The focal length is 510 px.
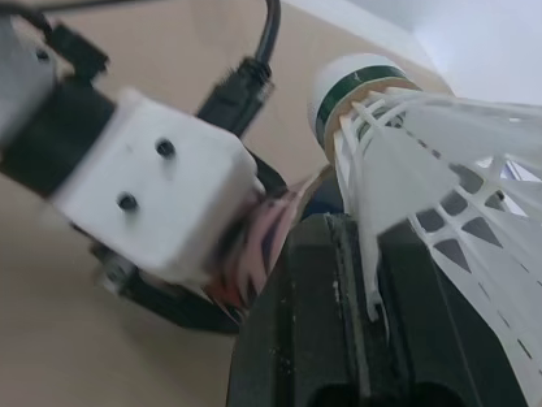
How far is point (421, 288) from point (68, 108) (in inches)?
6.39

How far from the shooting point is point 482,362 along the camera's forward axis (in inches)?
2.38

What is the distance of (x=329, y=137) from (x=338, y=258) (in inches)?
1.79

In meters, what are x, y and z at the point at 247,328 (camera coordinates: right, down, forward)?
(-0.003, 0.016, 0.068)

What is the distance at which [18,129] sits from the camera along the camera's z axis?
186 mm

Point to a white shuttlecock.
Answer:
(497,194)

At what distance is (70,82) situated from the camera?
0.646 ft

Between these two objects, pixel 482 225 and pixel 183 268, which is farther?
pixel 183 268

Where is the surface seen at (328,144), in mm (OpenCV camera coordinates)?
(13, -13, 114)

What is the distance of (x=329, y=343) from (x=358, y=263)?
0.015 m

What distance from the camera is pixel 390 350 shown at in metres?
0.061

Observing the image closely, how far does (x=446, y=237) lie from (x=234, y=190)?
0.277 feet

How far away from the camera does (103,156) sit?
0.596ft

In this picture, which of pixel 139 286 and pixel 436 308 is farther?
pixel 139 286

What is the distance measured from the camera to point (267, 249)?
0.164 meters

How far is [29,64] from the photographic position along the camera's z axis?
187 millimetres

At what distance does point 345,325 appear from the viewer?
62 millimetres

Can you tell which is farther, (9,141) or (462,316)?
(9,141)
